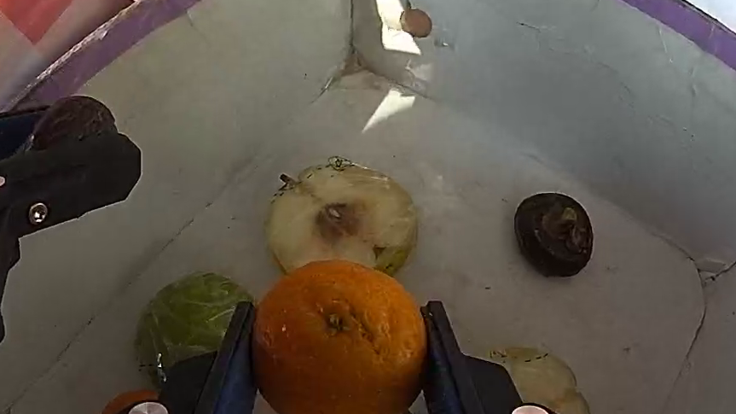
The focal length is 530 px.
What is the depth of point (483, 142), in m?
0.269
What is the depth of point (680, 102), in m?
0.182
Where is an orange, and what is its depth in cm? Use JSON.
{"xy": [339, 340], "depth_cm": 9.4}
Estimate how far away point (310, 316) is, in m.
0.098
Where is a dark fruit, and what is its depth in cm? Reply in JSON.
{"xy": [552, 224], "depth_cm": 21.9}
